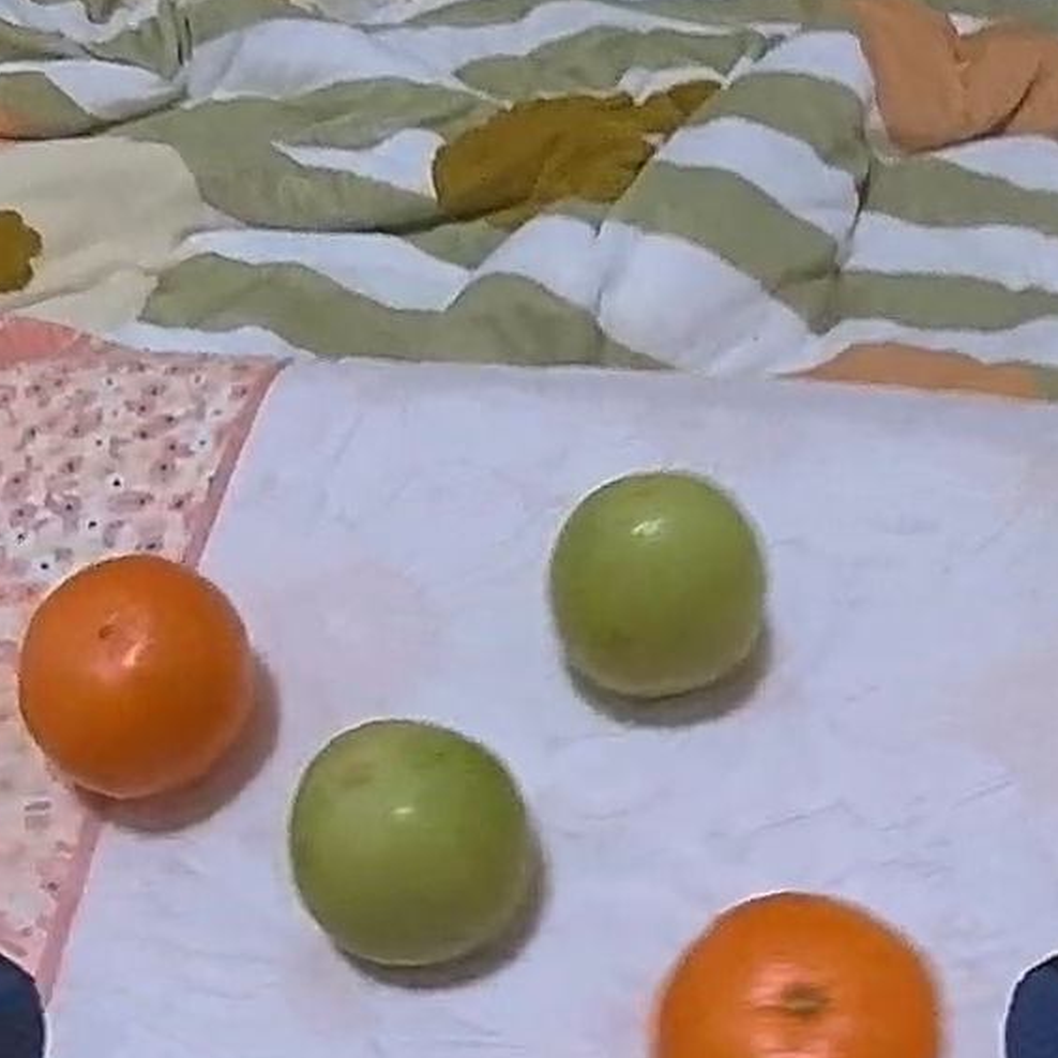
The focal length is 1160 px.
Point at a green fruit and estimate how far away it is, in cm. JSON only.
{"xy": [411, 831], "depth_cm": 22.6}
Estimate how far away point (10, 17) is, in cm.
82.3
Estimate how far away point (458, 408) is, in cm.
35.1
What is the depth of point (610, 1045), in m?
0.241
